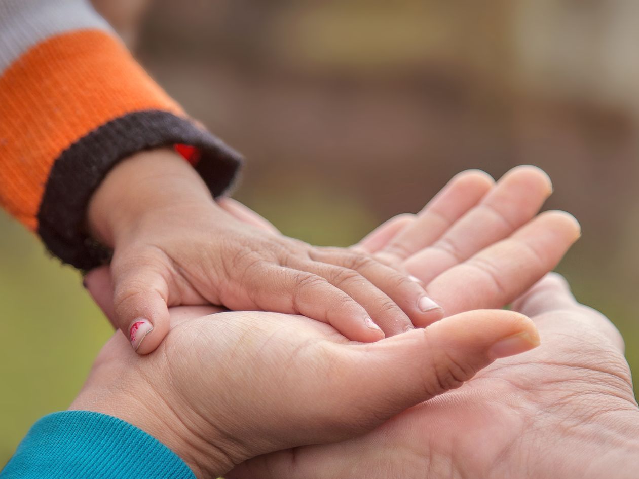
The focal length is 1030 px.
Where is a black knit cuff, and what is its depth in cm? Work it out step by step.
Pixel: (101, 161)
Edge pixels: (39, 222), (200, 129)
Span in pixels = √((200 − 39)² + (222 − 129)²) = 186 px
Actual span ≈ 5.8 cm
Distance = focal length × actual span / span in pixels = 1030 × 5.8 / 186 = 32.1 cm
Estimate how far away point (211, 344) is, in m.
0.260
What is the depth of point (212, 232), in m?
0.301
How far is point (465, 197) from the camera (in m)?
0.354
